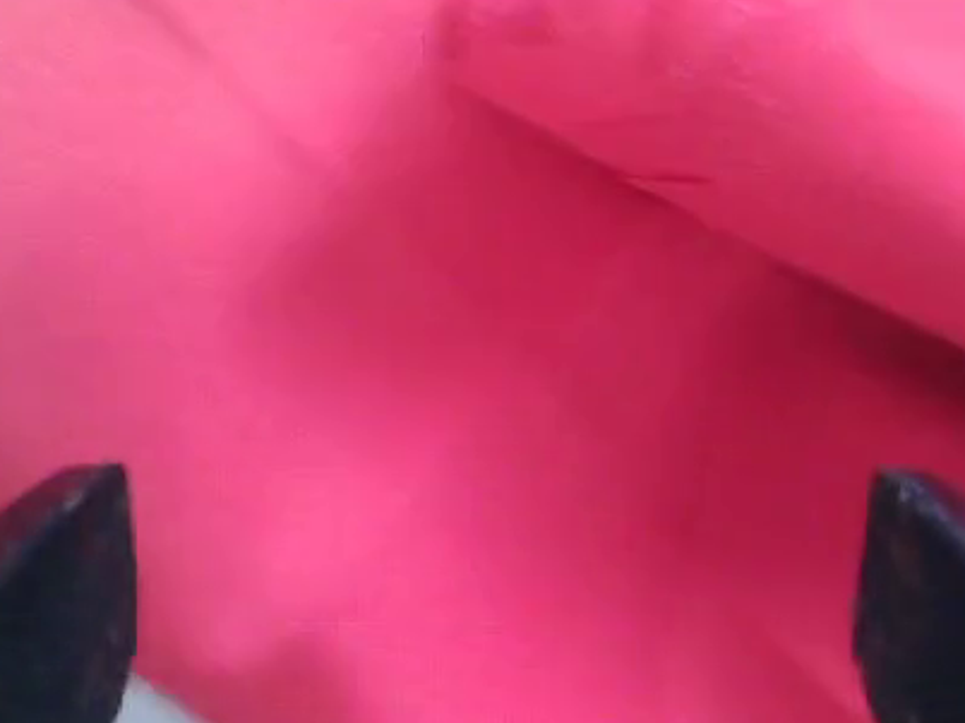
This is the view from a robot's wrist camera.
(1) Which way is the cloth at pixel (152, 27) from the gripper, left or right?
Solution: left
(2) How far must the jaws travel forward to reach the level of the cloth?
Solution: approx. 9.4 centimeters
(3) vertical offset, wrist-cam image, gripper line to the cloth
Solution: 3.6 centimeters up
